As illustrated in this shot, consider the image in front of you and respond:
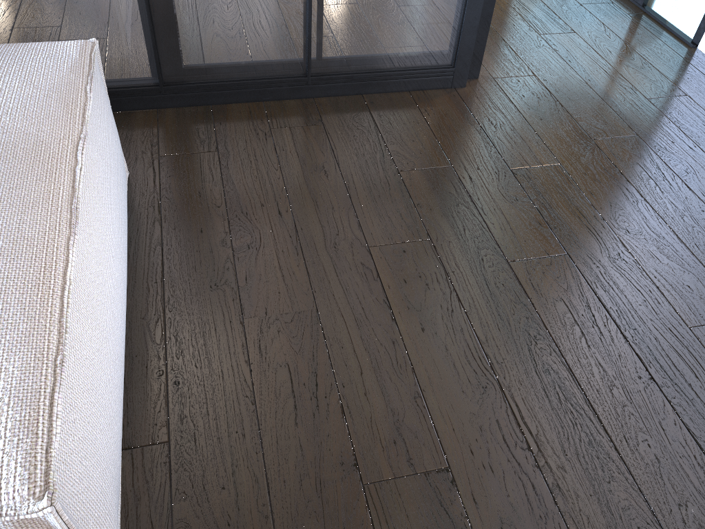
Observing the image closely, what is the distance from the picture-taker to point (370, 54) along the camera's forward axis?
1783 millimetres

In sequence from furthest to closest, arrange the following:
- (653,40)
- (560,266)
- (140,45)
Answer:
(653,40), (140,45), (560,266)

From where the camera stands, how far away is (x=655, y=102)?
1928mm

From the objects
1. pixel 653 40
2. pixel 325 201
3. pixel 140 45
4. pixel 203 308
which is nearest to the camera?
pixel 203 308

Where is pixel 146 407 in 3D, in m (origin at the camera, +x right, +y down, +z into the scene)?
(-0.36, 0.24, 1.07)

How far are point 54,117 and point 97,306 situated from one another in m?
0.38

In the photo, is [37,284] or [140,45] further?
[140,45]

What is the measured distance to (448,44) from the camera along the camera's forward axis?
71.6 inches

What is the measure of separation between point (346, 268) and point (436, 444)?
445 mm

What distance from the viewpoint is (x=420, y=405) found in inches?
43.4

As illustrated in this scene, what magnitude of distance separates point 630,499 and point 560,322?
0.37 meters

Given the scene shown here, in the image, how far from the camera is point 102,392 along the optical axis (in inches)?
32.5

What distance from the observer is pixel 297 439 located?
1.04 metres

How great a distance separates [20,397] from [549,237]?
1.16 m

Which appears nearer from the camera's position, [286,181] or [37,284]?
[37,284]

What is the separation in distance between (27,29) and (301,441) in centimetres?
124

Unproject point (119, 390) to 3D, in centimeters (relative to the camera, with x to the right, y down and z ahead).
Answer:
(-35, 19, 93)

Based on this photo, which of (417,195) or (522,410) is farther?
(417,195)

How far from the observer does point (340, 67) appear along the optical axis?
1.79 metres

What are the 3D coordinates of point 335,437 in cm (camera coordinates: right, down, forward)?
(-3, 29, 105)

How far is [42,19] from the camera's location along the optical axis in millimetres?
1508

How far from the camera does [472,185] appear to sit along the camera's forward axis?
1.57 m

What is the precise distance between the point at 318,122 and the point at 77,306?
1064 millimetres
